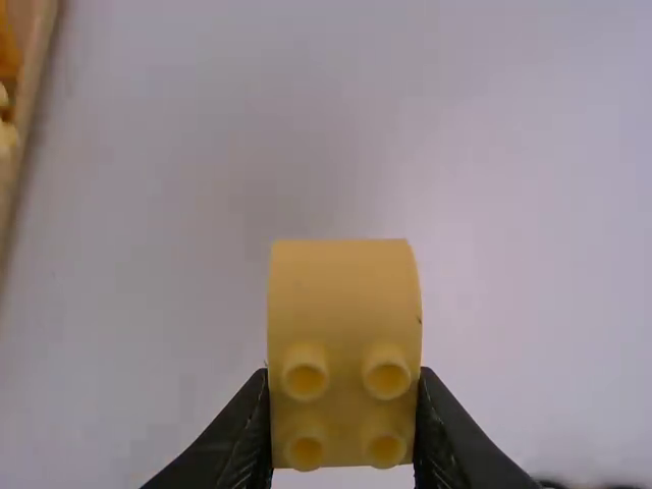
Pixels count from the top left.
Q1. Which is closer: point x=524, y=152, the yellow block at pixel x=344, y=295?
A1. yellow block at pixel x=344, y=295

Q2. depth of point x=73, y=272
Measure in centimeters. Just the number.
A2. 18.9

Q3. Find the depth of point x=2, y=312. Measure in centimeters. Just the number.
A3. 19.1

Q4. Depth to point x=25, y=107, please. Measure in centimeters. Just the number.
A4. 16.5

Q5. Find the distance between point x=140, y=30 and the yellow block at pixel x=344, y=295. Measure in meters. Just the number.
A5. 0.160

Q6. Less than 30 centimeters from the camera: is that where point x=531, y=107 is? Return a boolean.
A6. true

